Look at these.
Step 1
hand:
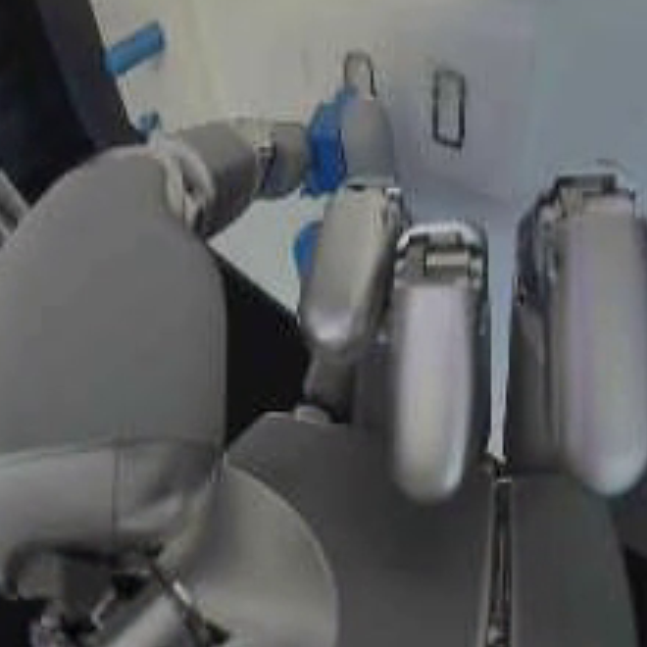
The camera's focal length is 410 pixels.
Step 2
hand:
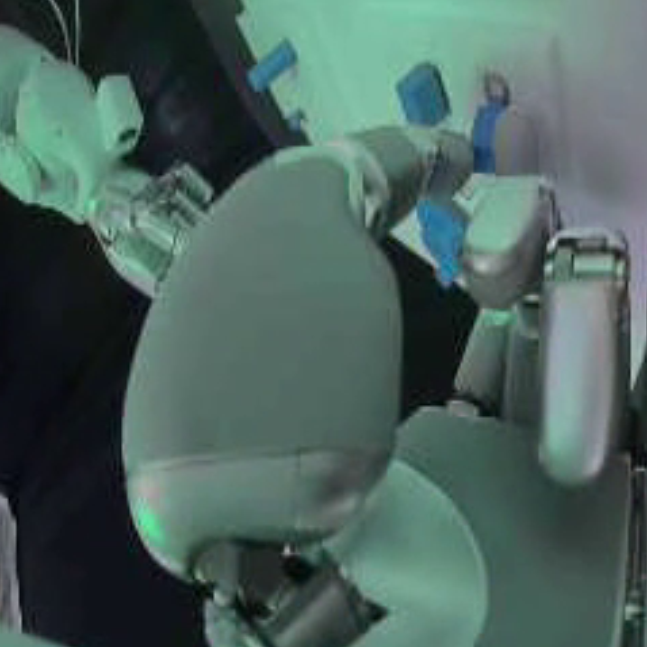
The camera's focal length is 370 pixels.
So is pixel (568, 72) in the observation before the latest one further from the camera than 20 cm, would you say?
no

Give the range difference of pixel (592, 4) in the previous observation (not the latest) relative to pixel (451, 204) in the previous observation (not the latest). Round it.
-7 cm

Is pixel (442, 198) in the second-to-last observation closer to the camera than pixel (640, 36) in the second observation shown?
no

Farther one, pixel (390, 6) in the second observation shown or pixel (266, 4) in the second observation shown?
pixel (266, 4) in the second observation shown

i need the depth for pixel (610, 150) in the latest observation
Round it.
10 cm

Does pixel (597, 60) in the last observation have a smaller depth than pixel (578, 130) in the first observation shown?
yes

